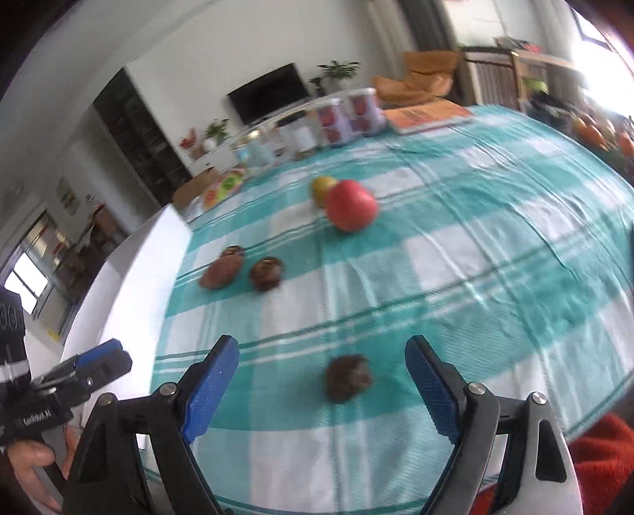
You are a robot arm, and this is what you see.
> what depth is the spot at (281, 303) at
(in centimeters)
About 27.2 cm from the camera.
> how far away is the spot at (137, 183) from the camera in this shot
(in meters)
The camera is 3.639 m from the spot at (137, 183).
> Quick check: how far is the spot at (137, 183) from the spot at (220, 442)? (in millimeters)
That's roughly 5117 mm.
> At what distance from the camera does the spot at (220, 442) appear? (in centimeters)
About 17.3 cm from the camera.
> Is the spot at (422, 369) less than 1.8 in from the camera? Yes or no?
no
